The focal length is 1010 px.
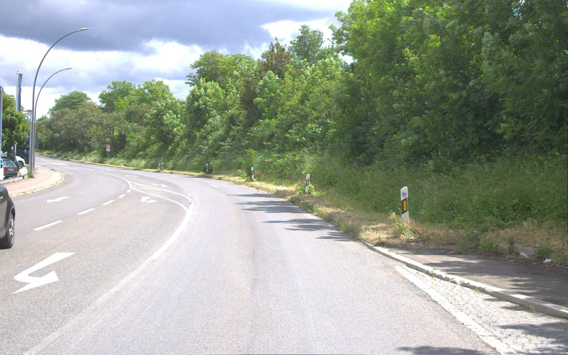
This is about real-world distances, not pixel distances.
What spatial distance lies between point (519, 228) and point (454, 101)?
893cm

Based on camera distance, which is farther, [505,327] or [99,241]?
[99,241]

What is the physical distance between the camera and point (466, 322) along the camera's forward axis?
32.2 ft

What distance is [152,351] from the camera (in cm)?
815

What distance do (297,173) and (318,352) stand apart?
4556cm

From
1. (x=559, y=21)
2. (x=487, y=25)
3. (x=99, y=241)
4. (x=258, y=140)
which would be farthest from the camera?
(x=258, y=140)

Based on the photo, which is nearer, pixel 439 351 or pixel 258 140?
pixel 439 351

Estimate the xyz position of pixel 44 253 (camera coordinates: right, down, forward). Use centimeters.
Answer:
(-377, 125, 1606)

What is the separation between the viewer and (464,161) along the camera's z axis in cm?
2535

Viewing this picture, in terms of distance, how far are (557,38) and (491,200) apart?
4.21 metres

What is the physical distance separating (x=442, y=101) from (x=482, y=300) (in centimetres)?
1563

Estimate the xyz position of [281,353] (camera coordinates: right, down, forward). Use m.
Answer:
(0.00, 1.43, 8.15)

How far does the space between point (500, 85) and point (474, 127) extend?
9.73 ft

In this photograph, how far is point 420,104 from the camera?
2662 cm

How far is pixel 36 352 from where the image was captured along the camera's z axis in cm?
802

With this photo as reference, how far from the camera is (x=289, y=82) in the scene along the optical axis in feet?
236

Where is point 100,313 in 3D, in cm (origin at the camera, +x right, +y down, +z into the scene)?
(-181, 138, 1006)

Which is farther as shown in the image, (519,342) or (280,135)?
(280,135)

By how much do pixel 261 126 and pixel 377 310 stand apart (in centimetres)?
6907

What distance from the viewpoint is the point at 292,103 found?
70.4m

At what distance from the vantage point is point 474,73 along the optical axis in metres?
25.5

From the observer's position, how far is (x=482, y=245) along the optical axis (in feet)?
55.5

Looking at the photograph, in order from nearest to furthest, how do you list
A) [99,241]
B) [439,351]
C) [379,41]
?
[439,351]
[99,241]
[379,41]
